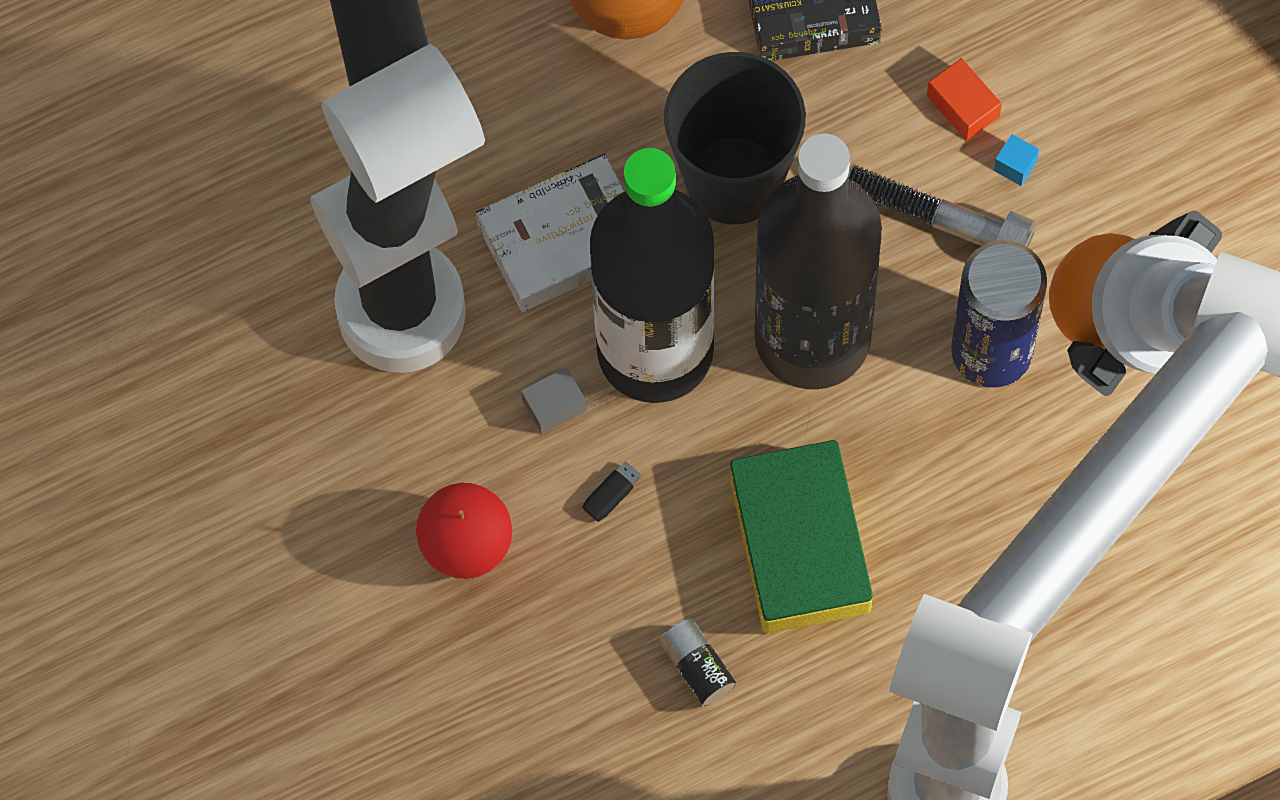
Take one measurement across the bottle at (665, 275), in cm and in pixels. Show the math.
Actual span: about 7.4 cm
Opposite edges: (592, 275), (713, 275)
Span in pixels = 713 - 592 = 121 px
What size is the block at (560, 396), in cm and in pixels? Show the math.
Actual span: about 3.6 cm
Opposite edges: (529, 413), (578, 387)
Span in pixels = sqrt((578 - 529)^2 + (413 - 387)^2) = 55 px
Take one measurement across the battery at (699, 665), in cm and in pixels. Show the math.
Actual span: about 5.4 cm
Opposite edges: (673, 626), (721, 697)
Span in pixels = sqrt((721 - 673)^2 + (697 - 626)^2) = 86 px
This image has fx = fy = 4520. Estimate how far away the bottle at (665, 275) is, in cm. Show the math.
Depth = focal length * actual span / span in pixels = 4520 * 7.4 / 121 = 276.4 cm
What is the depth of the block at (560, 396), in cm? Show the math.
Depth = focal length * actual span / span in pixels = 4520 * 3.6 / 55 = 295.9 cm
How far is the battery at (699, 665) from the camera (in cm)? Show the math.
Depth = focal length * actual span / span in pixels = 4520 * 5.4 / 86 = 283.8 cm
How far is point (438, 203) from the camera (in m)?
2.751
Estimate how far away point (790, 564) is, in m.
2.843
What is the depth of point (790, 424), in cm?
291.0
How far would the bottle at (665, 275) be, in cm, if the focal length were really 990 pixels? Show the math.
Depth = focal length * actual span / span in pixels = 990 * 7.4 / 121 = 60.5 cm
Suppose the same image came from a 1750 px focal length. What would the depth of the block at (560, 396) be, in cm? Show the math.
Depth = focal length * actual span / span in pixels = 1750 * 3.6 / 55 = 114.5 cm
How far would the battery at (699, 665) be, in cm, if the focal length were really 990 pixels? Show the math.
Depth = focal length * actual span / span in pixels = 990 * 5.4 / 86 = 62.2 cm
